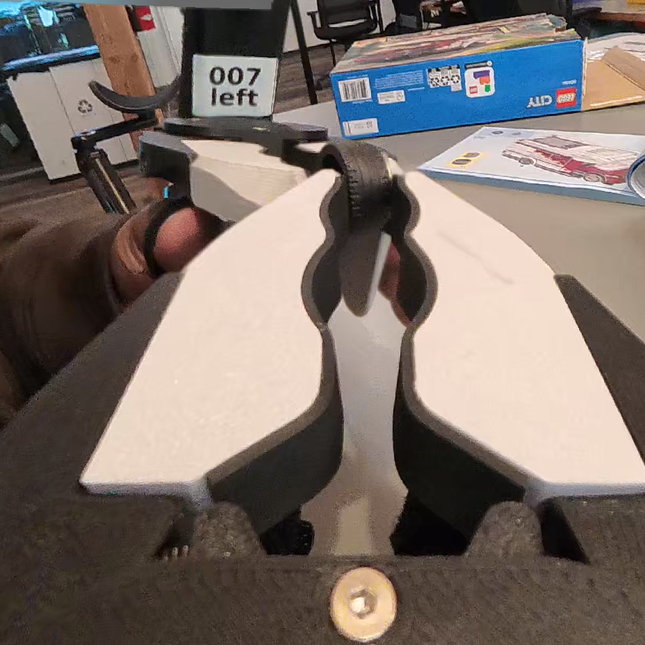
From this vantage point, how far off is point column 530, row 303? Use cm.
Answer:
Somewhere near 8.7 centimetres.
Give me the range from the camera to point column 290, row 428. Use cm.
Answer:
Around 7.4 centimetres.
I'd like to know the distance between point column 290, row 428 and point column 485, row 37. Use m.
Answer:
I get 0.631 metres.
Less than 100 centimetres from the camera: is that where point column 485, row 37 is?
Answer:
Yes.
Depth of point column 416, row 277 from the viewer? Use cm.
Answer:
Somewhere near 9.6 centimetres.
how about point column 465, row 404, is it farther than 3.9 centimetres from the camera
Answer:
Yes.
